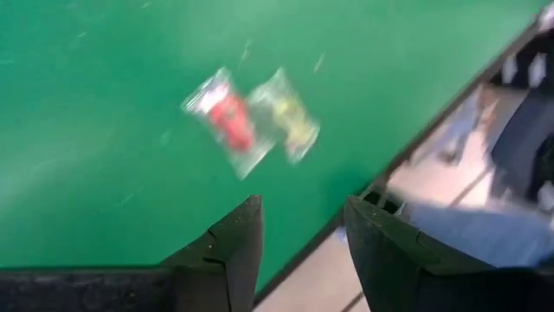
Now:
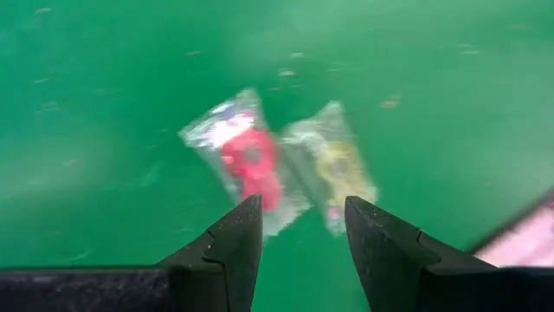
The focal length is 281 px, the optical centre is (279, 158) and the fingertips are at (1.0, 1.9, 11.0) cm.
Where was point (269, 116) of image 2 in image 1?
[238, 86]
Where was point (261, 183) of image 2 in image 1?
[239, 134]
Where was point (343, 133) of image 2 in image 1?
[287, 92]
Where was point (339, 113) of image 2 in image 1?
[283, 78]
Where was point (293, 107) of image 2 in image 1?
[247, 78]
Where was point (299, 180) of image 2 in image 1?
[263, 128]
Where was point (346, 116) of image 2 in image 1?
[288, 80]
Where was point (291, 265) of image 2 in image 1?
[266, 189]
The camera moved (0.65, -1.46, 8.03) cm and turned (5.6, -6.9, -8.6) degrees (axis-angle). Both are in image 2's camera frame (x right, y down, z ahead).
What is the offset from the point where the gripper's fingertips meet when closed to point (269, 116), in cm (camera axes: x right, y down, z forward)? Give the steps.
Same point in image 1: (238, 86)
Lens distortion: small, but the point shifts too little to triangulate reliably
Depth by eye ≈ 14.5 cm
Right of the camera = (x − centre x) × depth / focal length = (269 − 279) × 14.5 / 281 = -0.5 cm
Down from the camera = (y − centre y) × depth / focal length = (116 − 158) × 14.5 / 281 = -2.2 cm
Offset = (right, down, depth) − fingertips = (-0.5, -2.2, 14.5) − (1.0, 1.9, 11.0) = (-1.5, -4.1, 3.5) cm
Between the fingers? no
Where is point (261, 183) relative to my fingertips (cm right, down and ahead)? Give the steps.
Same point in image 1: (239, 134)
Lens distortion: small
Without the rotation = (239, 134) rotated by (-5.6, 6.9, 8.6) degrees = (275, 158)
Shift in y = 158 − 183 = -25 px
Pixels from centre = 158 − 158 = 0 px
Depth = (focal length × move down − pixels from centre × move ahead) / shift = (281 × (-1.46) − 0 × 8.03) / (-25) = (-410.26 − 0) / (-25) = -410.26 / (-25) = 16.4 cm
Right of the camera = (x − centre x) × depth / focal length = (261 − 279) × 16.4 / 281 = -1.1 cm
Down from the camera = (y − centre y) × depth / focal length = (183 − 158) × 16.4 / 281 = 1.5 cm
Offset = (right, down, depth) − fingertips = (-1.1, 1.5, 16.4) − (1.0, 1.9, 11.0) = (-2.1, -0.4, 5.4) cm
Between the fingers? no
